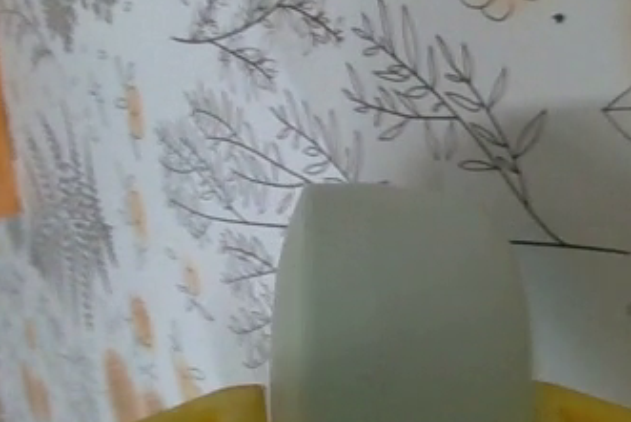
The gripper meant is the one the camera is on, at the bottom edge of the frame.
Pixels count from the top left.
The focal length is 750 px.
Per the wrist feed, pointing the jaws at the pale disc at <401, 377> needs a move up.
